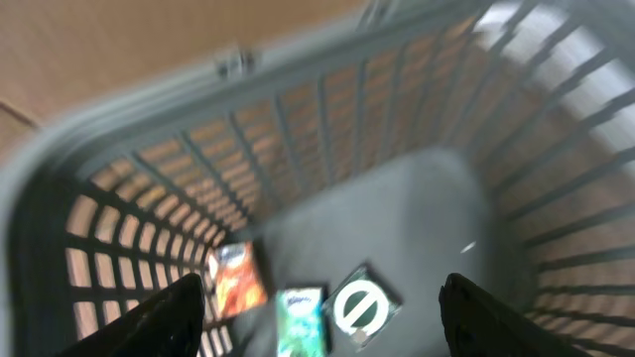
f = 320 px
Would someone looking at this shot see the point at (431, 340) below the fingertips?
yes

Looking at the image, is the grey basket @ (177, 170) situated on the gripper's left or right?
left

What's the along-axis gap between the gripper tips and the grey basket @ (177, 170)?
~0.164 m

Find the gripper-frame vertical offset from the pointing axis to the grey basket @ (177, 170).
down by 0.035 m

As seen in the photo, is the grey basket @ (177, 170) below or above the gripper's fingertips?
above

